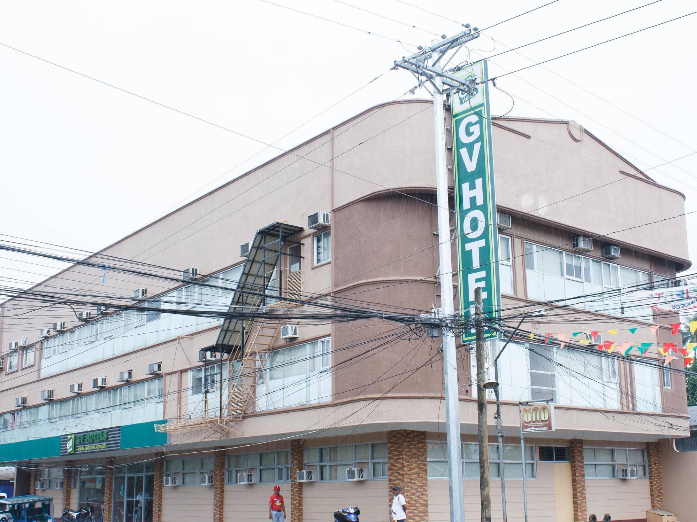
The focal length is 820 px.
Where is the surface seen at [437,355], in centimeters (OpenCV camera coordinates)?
(255, 271, 2356)

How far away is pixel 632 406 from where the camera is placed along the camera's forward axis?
2955 cm

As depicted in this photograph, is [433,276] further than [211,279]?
No

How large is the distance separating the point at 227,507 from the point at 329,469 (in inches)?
234

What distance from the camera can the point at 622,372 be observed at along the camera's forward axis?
1168 inches

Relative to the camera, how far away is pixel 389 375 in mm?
23000

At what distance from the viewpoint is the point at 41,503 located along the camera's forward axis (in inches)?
1152

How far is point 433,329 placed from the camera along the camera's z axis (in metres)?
20.7

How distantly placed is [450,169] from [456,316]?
7138 mm

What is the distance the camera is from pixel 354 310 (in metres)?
22.0

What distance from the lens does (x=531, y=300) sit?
26.9 metres

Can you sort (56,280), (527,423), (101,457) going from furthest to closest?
(56,280) > (101,457) > (527,423)

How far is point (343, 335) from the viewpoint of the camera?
2438 cm

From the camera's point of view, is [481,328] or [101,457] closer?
[481,328]

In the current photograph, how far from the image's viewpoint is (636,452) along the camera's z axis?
3225 centimetres

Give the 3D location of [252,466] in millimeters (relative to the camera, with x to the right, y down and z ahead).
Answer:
(-3422, 7316, 29188)

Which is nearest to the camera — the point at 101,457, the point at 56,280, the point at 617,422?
the point at 617,422

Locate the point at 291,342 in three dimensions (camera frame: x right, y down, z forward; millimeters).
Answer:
(-1858, 2632, 26547)

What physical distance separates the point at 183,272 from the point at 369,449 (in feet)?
35.9

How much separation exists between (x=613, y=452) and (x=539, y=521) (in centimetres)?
594

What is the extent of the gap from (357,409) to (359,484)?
2.93 metres

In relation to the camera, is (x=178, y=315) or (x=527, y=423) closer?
(x=527, y=423)

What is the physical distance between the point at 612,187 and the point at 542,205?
4674 mm
